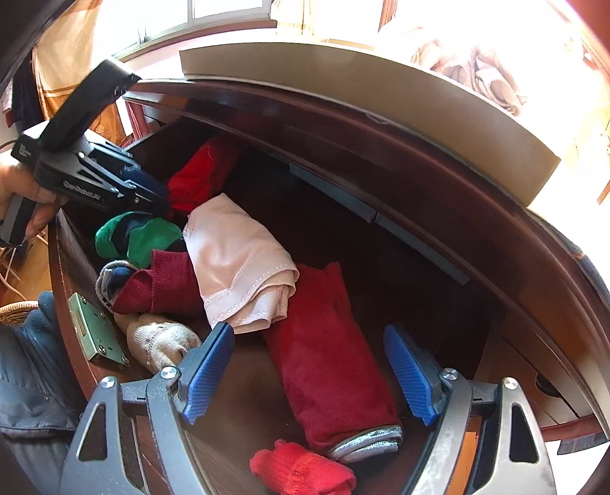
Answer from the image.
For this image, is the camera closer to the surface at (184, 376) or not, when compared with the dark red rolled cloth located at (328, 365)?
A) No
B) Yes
B)
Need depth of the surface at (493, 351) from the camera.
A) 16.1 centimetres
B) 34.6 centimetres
A)
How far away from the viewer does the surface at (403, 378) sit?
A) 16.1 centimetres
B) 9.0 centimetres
B)
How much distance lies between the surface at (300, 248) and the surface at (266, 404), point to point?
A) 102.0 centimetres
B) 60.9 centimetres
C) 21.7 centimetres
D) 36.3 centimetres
C)
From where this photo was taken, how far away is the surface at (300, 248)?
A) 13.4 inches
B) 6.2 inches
A)
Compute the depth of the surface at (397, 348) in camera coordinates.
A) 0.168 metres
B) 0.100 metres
B)
